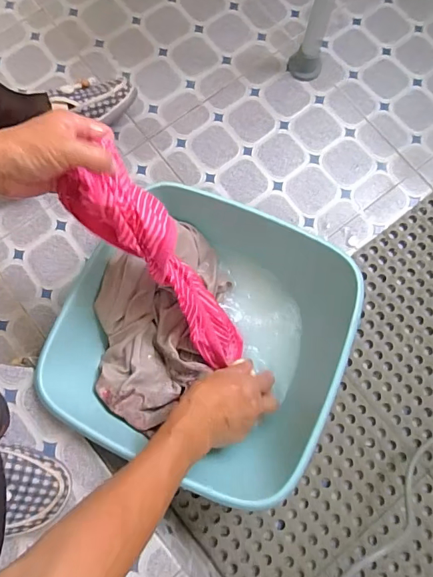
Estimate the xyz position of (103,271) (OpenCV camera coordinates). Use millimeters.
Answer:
(-144, -22, 537)

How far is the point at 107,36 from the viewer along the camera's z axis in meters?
0.698

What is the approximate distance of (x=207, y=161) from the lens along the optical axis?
2.173ft

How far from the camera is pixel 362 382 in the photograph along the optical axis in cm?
59.5

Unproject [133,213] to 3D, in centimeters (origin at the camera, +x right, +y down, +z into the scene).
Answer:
(-8.1, -7.3, 41.1)

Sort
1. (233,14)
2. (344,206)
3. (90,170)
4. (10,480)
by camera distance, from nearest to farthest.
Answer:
(90,170) → (10,480) → (344,206) → (233,14)

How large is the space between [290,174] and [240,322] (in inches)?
9.86

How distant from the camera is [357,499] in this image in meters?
0.565

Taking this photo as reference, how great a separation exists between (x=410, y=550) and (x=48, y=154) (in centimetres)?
63.5

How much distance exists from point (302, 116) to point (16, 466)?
2.062 feet

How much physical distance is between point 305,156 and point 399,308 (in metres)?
0.276

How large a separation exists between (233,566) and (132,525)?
0.957ft

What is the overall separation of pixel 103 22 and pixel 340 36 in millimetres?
402

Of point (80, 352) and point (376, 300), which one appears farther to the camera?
point (376, 300)

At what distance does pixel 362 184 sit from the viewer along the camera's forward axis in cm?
66.3

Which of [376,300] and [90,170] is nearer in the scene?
[90,170]

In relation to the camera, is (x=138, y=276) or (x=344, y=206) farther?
(x=344, y=206)

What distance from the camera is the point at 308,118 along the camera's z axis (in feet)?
2.251

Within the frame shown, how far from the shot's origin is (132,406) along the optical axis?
1.682ft

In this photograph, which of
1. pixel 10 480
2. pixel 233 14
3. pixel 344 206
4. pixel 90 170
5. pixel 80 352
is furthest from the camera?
pixel 233 14

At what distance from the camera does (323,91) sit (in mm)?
697

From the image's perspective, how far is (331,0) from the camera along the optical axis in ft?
2.400

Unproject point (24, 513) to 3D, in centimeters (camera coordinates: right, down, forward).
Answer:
(-19.3, 22.6, 42.3)
